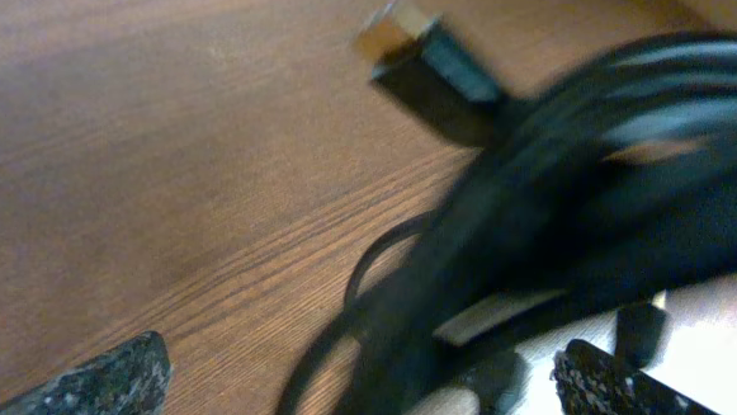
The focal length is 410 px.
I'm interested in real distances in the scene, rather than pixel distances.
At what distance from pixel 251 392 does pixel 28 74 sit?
1.003ft

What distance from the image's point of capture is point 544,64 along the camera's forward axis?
0.488 m

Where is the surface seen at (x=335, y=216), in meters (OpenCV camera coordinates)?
(-0.026, 0.007, 0.322)

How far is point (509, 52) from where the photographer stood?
1.588 ft

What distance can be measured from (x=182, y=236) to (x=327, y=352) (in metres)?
0.129

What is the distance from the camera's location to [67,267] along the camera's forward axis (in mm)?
262

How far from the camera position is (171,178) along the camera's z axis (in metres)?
0.308

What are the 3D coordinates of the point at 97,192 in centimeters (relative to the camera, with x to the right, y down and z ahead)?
(-19.2, -1.1, 29.1)

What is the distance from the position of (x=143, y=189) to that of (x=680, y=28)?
0.752 metres

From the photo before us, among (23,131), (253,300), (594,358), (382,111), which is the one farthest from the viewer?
(382,111)

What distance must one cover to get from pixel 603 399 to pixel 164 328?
25.0cm

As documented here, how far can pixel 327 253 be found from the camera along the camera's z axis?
30.5 cm

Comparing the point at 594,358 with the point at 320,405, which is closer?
the point at 594,358

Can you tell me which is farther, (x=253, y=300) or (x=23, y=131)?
(x=23, y=131)

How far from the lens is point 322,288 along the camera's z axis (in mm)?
291

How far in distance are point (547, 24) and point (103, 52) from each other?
50.6 centimetres

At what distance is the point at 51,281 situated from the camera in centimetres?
25.6

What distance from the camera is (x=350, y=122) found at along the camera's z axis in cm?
37.5

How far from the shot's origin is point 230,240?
29.4 centimetres

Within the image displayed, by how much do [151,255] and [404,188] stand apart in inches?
7.74

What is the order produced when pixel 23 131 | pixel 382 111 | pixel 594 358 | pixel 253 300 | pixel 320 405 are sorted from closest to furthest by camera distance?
pixel 594 358 < pixel 320 405 < pixel 253 300 < pixel 23 131 < pixel 382 111

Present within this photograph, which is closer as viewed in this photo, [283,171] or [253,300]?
[253,300]

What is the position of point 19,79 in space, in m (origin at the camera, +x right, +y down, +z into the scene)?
(-0.273, -0.100, 0.323)
